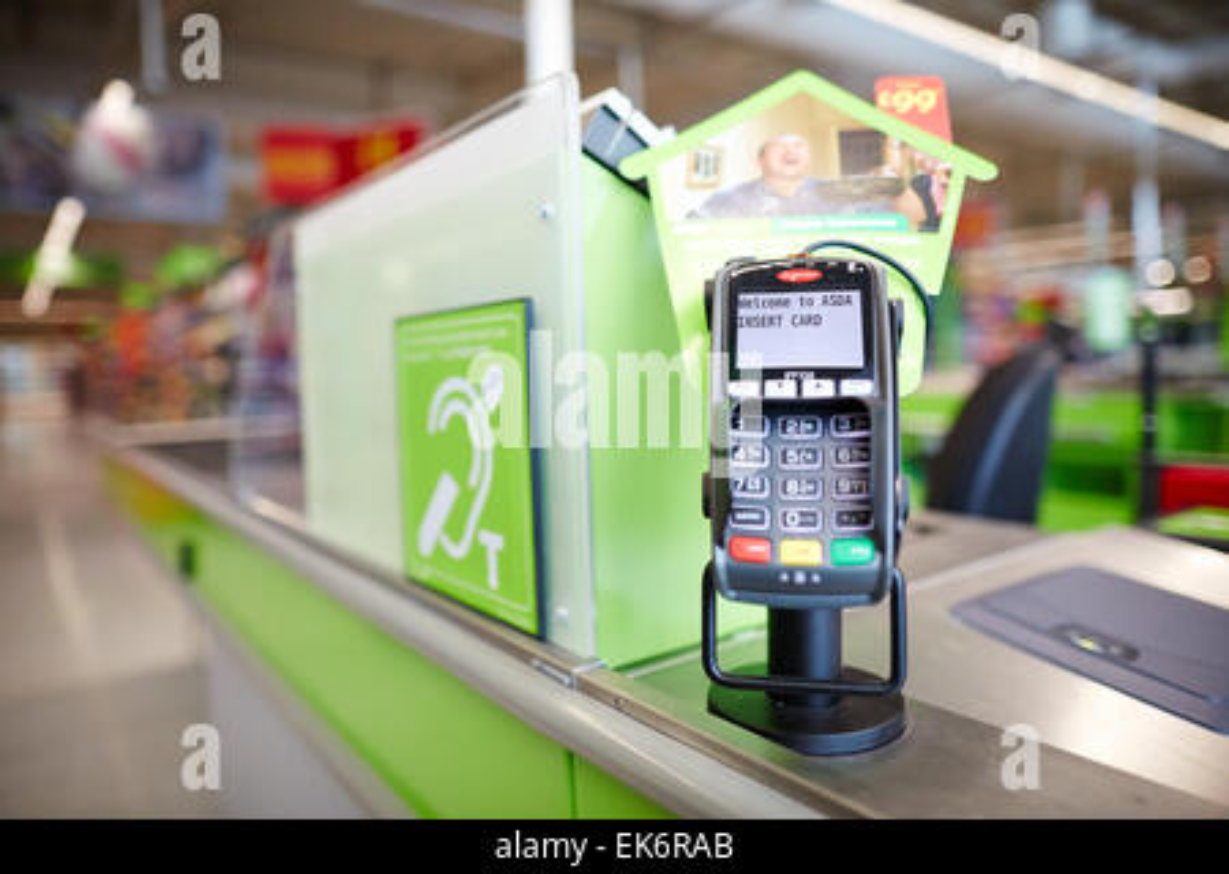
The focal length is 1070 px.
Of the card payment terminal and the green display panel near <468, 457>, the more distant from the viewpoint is the green display panel.
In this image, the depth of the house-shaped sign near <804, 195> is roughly 0.57 m.
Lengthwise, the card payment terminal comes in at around 0.15 m.
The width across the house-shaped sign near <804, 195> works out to 0.20 m.
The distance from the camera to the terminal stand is 0.50 m.
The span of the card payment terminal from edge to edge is 0.08 m.
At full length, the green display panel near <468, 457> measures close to 0.21 m.
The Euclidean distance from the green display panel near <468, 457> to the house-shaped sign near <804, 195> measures 0.30 m.
